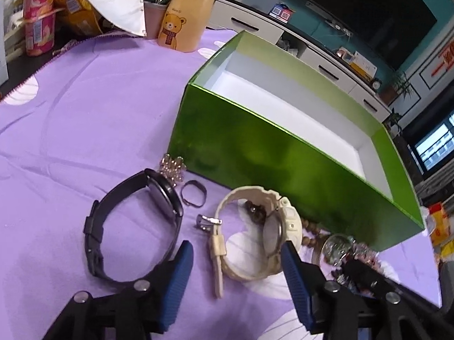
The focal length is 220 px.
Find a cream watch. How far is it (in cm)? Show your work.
Position in the image: (283, 226)
Edges: (210, 251), (297, 213)
Apparent span = √((297 − 210)² + (251 − 213)²) = 95 px
Real span ≈ 6.1 cm
Distance from the camera = focal length × real span ÷ apparent span = 220 × 6.1 ÷ 95 = 14.1 cm
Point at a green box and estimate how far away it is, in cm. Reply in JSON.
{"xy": [260, 117], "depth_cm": 12.0}
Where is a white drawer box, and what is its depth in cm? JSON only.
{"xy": [312, 59], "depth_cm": 149.4}
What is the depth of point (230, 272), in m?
0.13
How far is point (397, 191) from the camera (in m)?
0.23
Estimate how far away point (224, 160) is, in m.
0.15
